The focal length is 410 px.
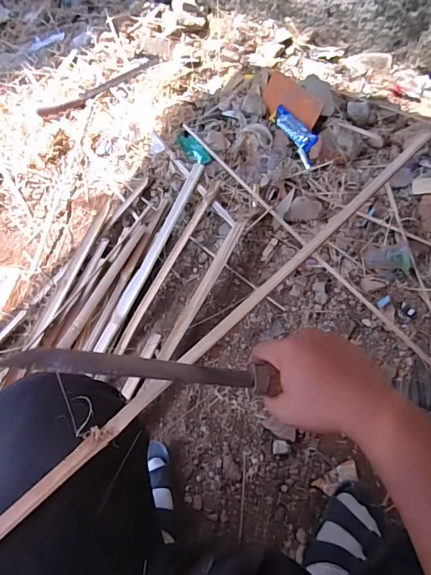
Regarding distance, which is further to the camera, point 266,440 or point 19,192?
point 19,192

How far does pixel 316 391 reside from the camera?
35.5cm

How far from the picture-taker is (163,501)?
2.170 feet

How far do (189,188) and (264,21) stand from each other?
2.476 feet

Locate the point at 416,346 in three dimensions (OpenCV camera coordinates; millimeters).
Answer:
(403, 119, 826)

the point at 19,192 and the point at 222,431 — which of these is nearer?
the point at 222,431

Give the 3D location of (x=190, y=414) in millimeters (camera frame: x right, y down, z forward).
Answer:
(-49, 248, 803)

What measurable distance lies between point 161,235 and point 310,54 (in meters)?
0.827

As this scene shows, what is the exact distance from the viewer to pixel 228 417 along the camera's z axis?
808 mm

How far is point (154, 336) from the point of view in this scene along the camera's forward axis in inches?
34.61

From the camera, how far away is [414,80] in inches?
48.56

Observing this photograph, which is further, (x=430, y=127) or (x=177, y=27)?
(x=177, y=27)

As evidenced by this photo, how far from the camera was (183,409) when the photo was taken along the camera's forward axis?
806 mm

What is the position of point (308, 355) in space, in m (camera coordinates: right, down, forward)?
(0.082, 0.060, 0.363)

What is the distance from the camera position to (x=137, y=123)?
1.148 metres

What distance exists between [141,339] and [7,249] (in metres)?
0.457

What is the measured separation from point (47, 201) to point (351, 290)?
817 mm

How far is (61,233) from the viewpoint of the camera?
1061 mm

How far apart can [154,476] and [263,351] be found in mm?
421

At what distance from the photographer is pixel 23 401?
403 mm

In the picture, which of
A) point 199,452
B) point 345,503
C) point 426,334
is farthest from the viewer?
point 426,334

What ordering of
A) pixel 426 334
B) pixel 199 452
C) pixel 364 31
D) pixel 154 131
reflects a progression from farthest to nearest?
pixel 364 31
pixel 154 131
pixel 426 334
pixel 199 452

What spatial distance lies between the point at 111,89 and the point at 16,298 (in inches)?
26.69
